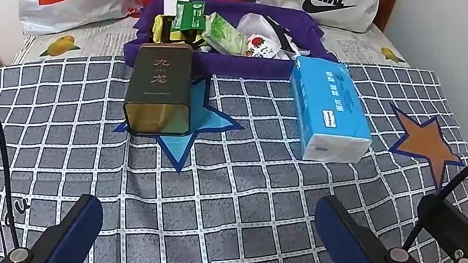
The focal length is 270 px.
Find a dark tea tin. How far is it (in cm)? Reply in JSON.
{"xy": [160, 93], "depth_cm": 32.0}
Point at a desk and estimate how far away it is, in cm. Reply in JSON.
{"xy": [213, 234], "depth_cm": 27.4}
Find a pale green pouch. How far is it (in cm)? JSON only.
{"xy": [224, 32], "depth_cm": 43.3}
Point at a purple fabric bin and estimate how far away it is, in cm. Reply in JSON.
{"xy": [256, 69], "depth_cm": 42.4}
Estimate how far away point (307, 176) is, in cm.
32.2
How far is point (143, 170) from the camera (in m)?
0.318
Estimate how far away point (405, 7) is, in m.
0.631
